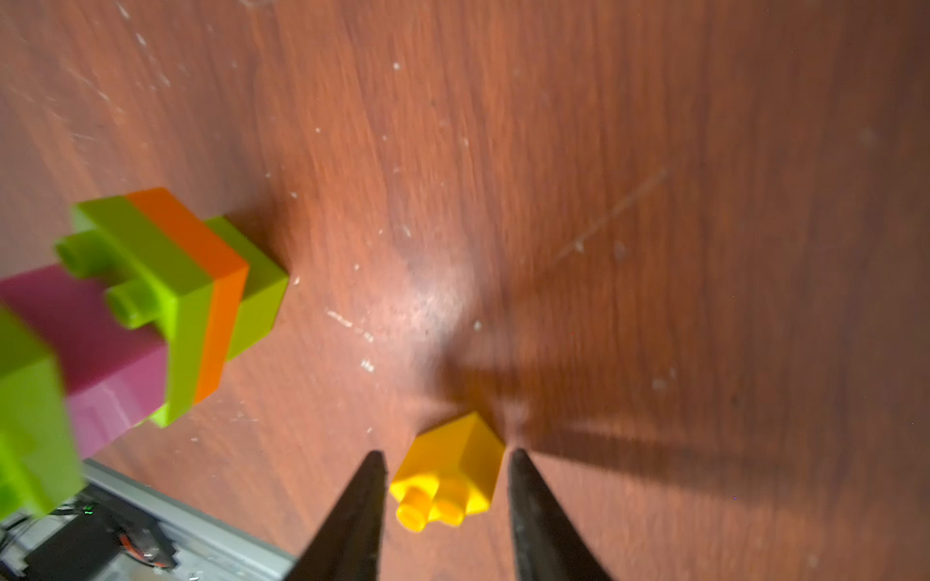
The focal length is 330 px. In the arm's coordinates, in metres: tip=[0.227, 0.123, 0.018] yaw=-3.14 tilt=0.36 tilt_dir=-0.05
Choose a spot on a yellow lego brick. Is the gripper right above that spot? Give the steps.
Yellow lego brick: at (443, 482)
Spot straight below the gripper: (451, 470)
Error right in the image ≈ 0.000 m
Error up in the image ≈ 0.005 m (measured in the arm's xy plane; from this camera angle, the point appears below the landing spot)
Image right, in the arm's axes = (cos(yaw), sin(yaw)) = (cos(-3.14), sin(-3.14)) = (-1.000, -0.002)
Image up, in the arm's axes = (-sin(yaw), cos(yaw)) = (0.002, -1.000)
Move = error right * image right + error up * image up = 0.000 * (-1.000, -0.002) + 0.005 * (0.002, -1.000) = (0.000, -0.005) m
Target = tip + move = (0.227, 0.123) + (0.000, -0.005) = (0.227, 0.118) m
Length of the move = sqrt(0.000^2 + (-0.005)^2) = 0.005 m
Lined up (within 0.02 m)? 0.005 < 0.02, so yes
